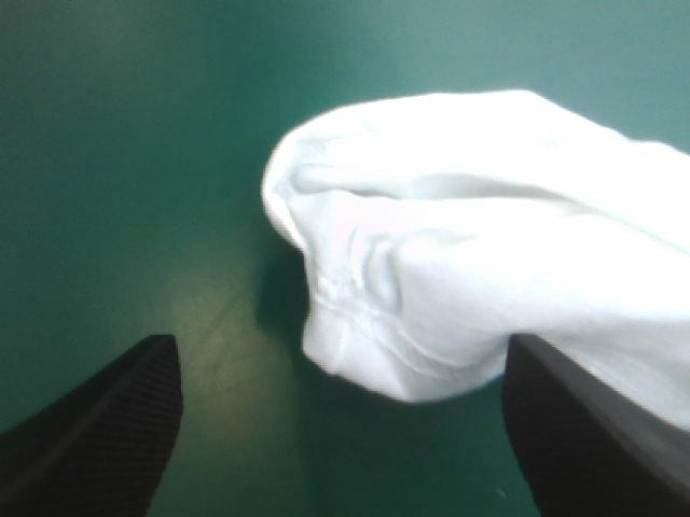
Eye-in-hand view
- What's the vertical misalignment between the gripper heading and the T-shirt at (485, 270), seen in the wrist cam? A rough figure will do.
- 2cm up
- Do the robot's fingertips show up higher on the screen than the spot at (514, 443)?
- yes
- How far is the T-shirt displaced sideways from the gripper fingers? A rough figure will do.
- 3cm to the right
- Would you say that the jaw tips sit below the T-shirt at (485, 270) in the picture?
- yes
